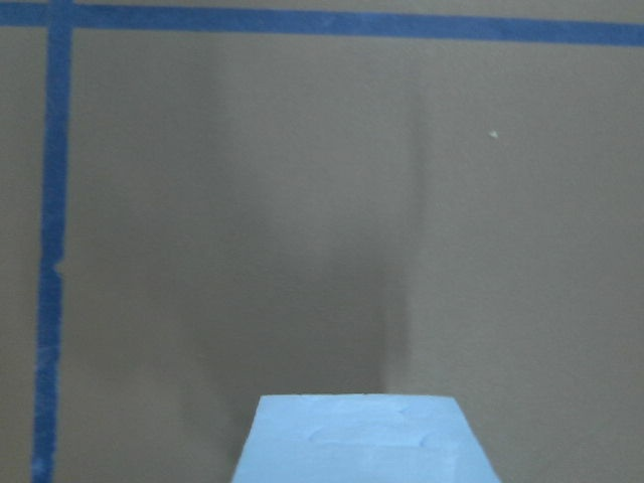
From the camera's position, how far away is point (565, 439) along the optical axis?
201 millimetres

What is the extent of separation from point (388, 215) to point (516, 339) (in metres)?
0.076

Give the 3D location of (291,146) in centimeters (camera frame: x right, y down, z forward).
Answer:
(-1.3, -4.0, 19.4)

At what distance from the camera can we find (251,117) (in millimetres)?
193

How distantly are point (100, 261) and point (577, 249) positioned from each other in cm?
20.1

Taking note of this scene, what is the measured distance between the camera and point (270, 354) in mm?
196

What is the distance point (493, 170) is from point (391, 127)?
0.047 meters

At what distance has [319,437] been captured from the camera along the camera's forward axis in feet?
0.403

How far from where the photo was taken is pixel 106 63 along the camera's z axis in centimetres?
19.1

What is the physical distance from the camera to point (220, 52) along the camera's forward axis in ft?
0.631

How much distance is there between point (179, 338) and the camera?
195 millimetres

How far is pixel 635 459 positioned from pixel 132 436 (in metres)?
0.216

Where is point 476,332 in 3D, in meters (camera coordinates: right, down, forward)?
(0.066, 0.038, 0.199)

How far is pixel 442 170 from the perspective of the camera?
7.74 inches

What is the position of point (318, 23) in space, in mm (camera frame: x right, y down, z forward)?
(-1, -91, 193)

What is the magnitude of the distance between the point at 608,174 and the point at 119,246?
8.21 inches

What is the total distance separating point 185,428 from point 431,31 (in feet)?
0.640

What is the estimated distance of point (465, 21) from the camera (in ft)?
0.641
